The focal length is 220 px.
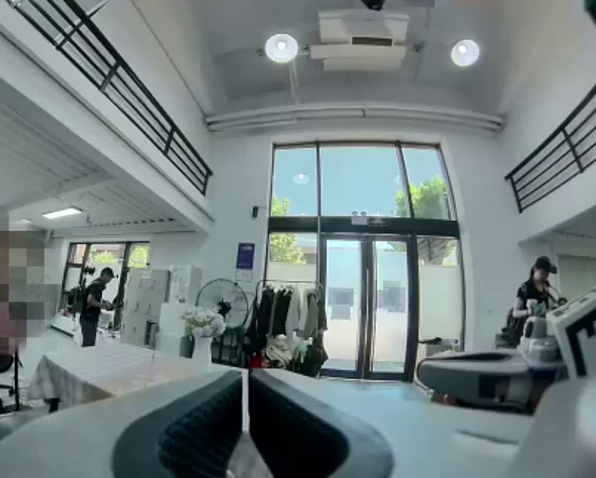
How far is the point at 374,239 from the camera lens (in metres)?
3.913

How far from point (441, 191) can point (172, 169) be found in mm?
4644

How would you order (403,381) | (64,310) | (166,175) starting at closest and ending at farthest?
(166,175) < (403,381) < (64,310)

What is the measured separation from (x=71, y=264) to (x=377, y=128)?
7.733m

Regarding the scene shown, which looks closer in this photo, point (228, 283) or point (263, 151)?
point (228, 283)

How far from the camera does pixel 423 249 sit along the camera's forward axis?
3.795 m

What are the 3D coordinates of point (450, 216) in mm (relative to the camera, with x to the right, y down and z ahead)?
(2847, -453, 3959)

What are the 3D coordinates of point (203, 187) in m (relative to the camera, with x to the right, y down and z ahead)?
(-1.754, -1.023, 3.931)

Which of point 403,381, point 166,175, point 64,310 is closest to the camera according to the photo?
point 166,175

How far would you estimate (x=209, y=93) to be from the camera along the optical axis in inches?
149.35

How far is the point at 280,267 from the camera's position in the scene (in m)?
3.805

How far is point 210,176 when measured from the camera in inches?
164.83

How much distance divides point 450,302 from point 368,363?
1.722m

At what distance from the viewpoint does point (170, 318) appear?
2.850 metres

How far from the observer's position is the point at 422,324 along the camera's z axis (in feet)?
11.132

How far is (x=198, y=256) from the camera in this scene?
369.3 centimetres

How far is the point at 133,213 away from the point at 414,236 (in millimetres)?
5134

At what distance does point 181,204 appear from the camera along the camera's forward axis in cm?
289.3

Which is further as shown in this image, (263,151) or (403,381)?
(263,151)

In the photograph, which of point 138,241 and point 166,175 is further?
point 138,241

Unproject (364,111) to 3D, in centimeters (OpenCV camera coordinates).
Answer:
(131.3, -238.7, 402.8)

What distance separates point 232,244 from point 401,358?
11.219 ft

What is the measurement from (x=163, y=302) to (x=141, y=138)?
2.495 metres
